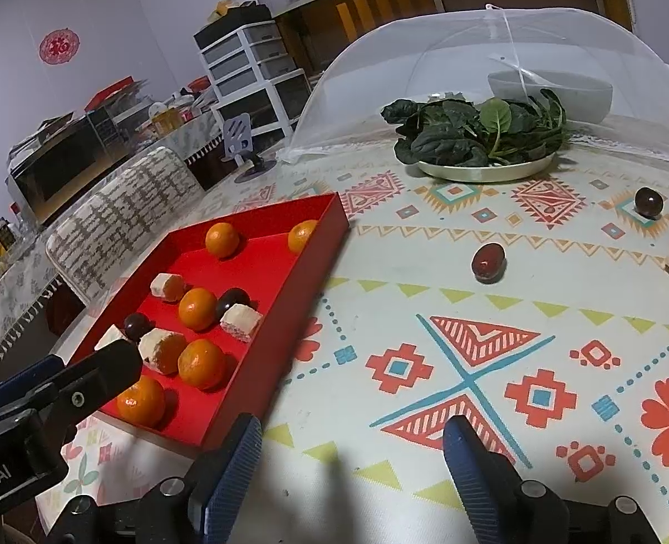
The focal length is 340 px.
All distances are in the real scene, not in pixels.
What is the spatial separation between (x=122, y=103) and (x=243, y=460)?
6.411ft

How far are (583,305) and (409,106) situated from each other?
0.313 m

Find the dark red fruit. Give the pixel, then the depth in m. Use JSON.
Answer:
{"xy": [488, 263], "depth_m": 0.202}

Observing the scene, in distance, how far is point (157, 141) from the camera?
1.317 meters

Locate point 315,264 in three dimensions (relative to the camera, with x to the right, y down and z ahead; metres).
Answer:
(-0.014, -0.005, 0.252)

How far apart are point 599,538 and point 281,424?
16.4 cm

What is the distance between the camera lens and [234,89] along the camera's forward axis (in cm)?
143.6

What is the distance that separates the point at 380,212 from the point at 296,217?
81mm

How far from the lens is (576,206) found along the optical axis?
24.6 centimetres

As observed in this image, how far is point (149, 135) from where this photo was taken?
4.518 ft

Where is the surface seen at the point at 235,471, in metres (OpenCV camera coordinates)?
(-0.029, 0.056, 0.083)

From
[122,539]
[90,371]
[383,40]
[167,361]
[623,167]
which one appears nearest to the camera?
[122,539]

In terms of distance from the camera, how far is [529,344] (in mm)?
162

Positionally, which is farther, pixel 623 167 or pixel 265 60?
pixel 265 60

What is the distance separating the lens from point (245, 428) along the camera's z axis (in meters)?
0.099

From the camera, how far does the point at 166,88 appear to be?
162.1cm

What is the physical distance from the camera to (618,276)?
0.571 ft

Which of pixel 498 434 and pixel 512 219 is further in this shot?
pixel 512 219
